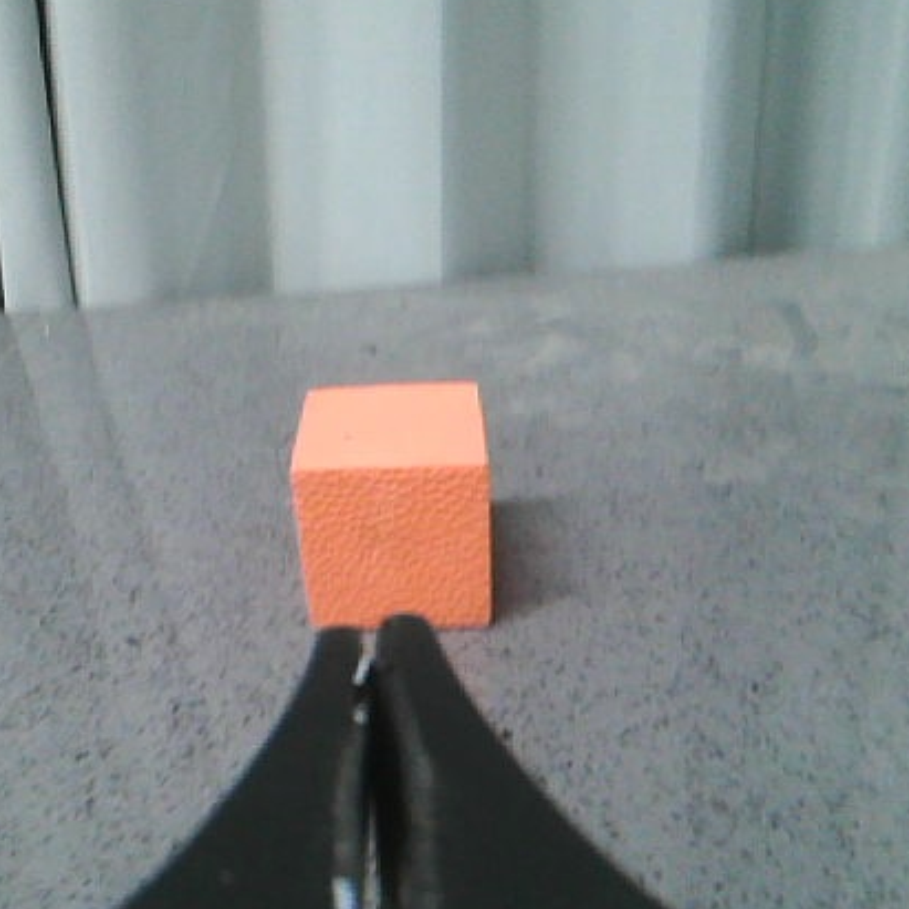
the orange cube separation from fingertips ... 21.5 centimetres
